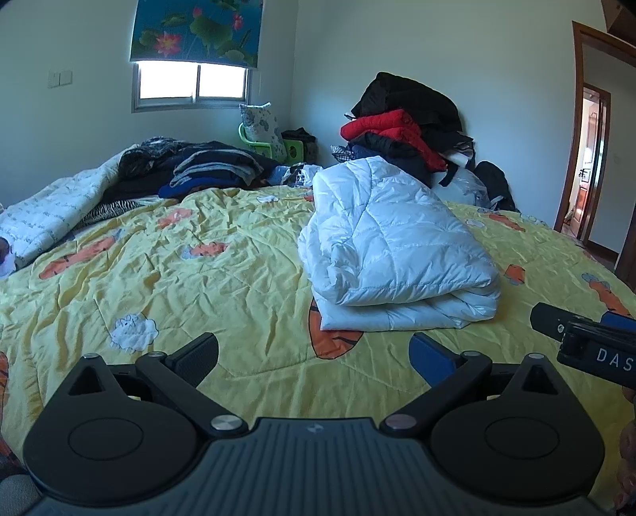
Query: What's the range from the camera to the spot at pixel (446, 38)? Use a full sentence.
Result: Along the camera's viewing axis, the spot at pixel (446, 38) is 1.68 meters out.
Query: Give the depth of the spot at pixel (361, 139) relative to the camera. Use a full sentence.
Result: The range from the camera to the spot at pixel (361, 139) is 1.78 meters.
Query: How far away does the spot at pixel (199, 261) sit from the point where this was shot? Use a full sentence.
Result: The estimated depth of the spot at pixel (199, 261) from the camera is 0.46 meters.
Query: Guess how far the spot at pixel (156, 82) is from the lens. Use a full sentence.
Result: Along the camera's viewing axis, the spot at pixel (156, 82) is 1.68 meters out.
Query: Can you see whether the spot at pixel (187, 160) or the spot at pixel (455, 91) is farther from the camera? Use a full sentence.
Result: Of the spot at pixel (187, 160) and the spot at pixel (455, 91), the one sitting further away is the spot at pixel (455, 91).
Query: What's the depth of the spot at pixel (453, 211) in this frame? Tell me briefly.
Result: The depth of the spot at pixel (453, 211) is 0.82 meters.
